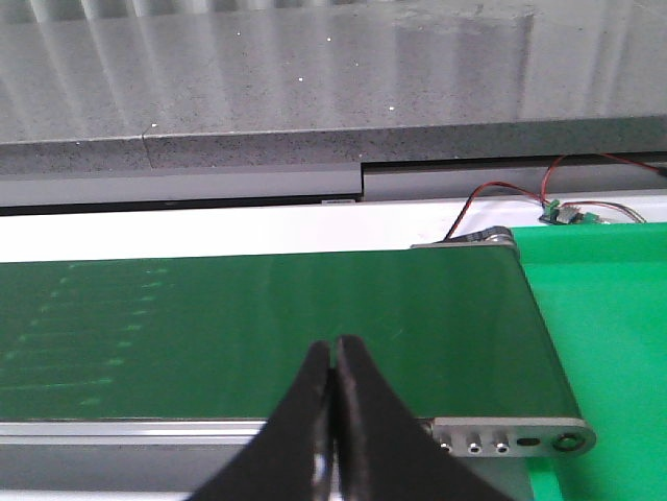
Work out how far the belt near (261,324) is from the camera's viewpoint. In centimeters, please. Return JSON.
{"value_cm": 33.6}
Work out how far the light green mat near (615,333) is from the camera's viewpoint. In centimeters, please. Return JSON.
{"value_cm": 38.9}
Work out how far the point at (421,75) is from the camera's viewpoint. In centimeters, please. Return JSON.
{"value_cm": 63.9}
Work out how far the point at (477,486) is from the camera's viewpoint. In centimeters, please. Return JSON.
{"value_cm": 6.2}
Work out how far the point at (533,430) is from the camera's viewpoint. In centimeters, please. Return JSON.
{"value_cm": 26.0}
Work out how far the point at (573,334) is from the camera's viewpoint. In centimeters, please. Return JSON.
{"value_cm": 39.3}
